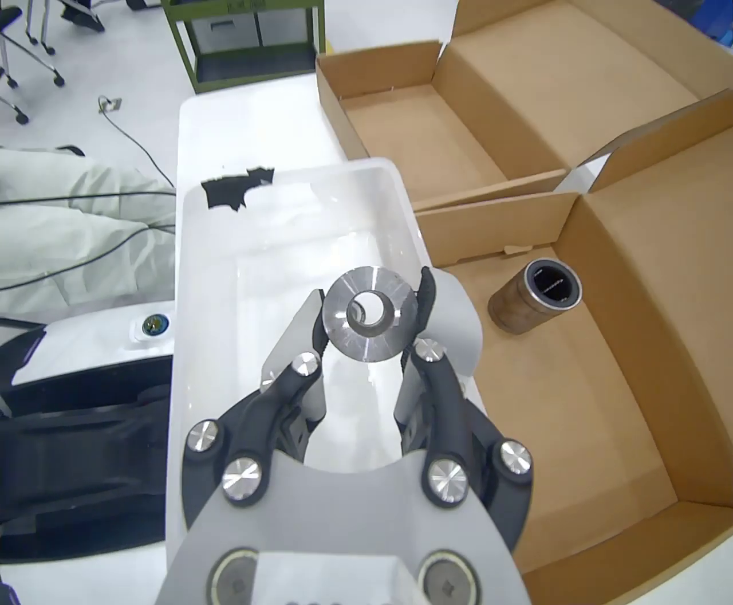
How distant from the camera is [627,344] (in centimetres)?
25.0

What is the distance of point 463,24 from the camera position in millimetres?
393

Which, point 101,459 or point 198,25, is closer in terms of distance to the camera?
point 101,459

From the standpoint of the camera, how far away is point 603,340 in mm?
272

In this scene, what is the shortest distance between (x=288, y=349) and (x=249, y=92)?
54.3cm

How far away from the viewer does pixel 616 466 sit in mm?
225

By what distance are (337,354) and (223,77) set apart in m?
1.598

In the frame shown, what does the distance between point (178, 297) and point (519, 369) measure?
313 mm

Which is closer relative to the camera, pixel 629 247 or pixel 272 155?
pixel 629 247

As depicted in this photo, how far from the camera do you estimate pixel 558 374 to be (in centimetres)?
26.2

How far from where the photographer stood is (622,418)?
241 millimetres

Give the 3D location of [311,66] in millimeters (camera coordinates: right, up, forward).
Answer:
(-226, 1106, 1285)

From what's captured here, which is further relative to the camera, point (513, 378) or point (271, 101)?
point (271, 101)

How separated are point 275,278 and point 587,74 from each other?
0.478 meters

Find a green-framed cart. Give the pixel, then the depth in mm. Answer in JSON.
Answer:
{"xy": [252, 34], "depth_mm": 1302}

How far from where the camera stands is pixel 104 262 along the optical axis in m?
0.523

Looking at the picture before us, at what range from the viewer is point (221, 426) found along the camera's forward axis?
0.073m

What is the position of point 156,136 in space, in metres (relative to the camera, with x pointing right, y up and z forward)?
(-0.978, 0.762, 1.272)
